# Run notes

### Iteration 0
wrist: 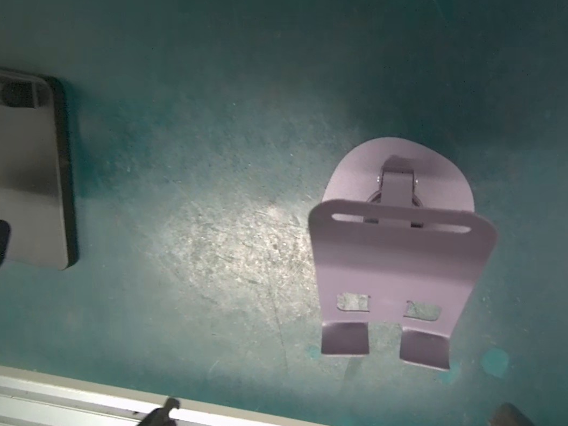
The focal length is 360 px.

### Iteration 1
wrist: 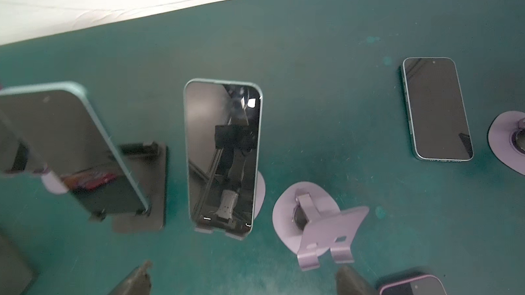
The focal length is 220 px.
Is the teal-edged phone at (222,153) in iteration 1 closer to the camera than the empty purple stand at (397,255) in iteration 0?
no
